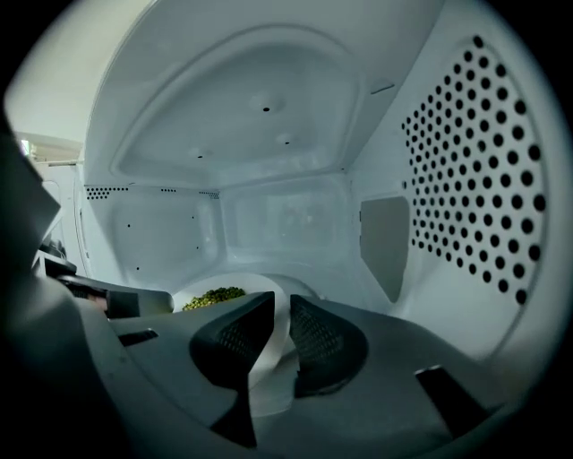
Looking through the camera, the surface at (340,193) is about 0.23 m away.
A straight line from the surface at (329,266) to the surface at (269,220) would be 0.15 m long.
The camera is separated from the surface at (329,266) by 0.24 m.
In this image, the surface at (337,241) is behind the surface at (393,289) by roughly 0.17 m.
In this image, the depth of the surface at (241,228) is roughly 0.30 m.
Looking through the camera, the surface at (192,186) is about 0.22 m away.
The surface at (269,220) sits 0.28 m from the camera.
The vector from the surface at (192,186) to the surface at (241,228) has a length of 0.14 m.
